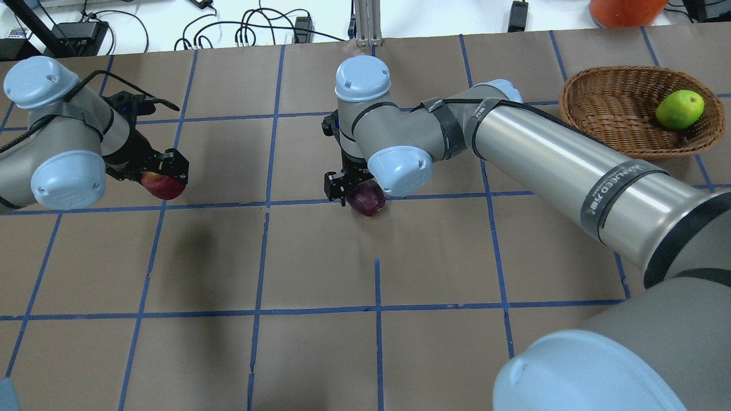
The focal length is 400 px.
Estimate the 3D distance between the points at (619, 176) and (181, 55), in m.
1.12
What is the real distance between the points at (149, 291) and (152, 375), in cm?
16.6
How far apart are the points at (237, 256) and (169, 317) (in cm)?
17.5
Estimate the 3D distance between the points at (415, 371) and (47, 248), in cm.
83.3
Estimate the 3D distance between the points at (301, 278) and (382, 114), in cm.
43.0
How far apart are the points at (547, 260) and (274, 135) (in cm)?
67.6
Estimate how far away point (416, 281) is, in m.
0.80
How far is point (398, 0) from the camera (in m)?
1.24
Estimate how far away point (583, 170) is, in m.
0.36
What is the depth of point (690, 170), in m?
0.87
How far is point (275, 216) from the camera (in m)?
0.88
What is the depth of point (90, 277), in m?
0.84
